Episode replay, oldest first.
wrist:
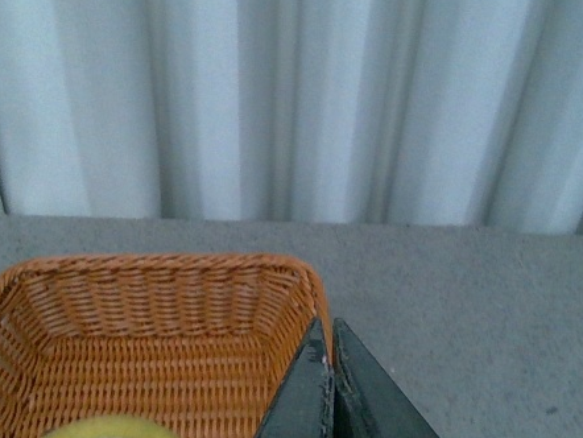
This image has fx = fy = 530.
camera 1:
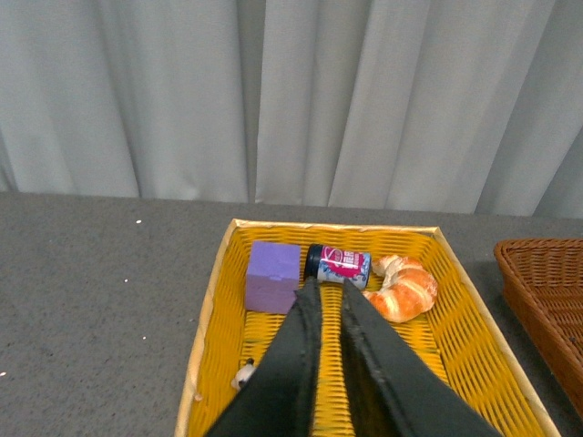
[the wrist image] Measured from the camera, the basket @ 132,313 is 15.9 inches away.
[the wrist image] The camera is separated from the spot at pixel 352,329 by 17.6 inches.
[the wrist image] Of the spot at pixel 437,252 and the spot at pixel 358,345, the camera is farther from the spot at pixel 437,252.
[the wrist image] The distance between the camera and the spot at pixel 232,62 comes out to 19.2 inches.
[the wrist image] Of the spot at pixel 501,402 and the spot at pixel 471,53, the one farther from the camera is the spot at pixel 471,53.
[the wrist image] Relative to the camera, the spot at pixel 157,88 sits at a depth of 20.5 inches.
